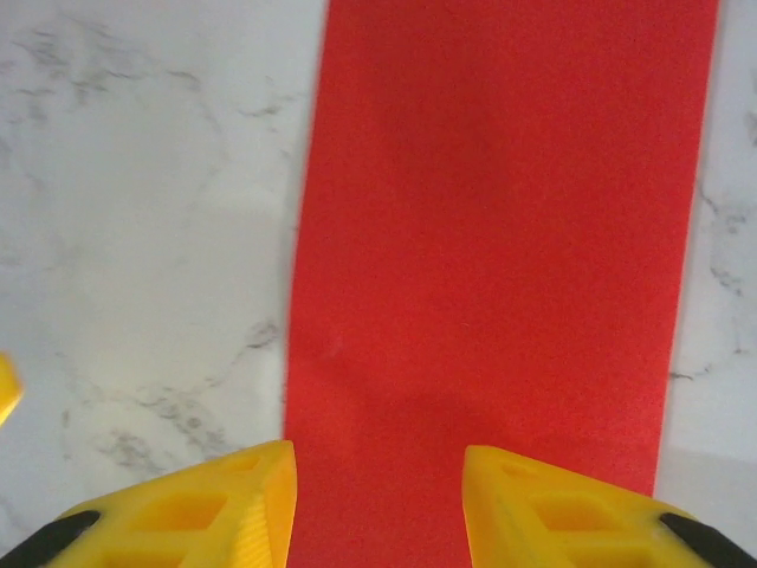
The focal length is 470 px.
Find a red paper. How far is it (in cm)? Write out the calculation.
Pixel: (495, 213)
Edge pixels: (297, 256), (676, 306)
Span in the image = √((676 - 297)² + (306 - 256)²) = 382 px
Physical span ≈ 9.8 cm
Distance = focal length × physical span / span in the image = 470 × 9.8 / 382 = 12.1 cm
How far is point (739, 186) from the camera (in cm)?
9.1
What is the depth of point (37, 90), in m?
0.212
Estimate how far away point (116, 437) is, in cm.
18.1
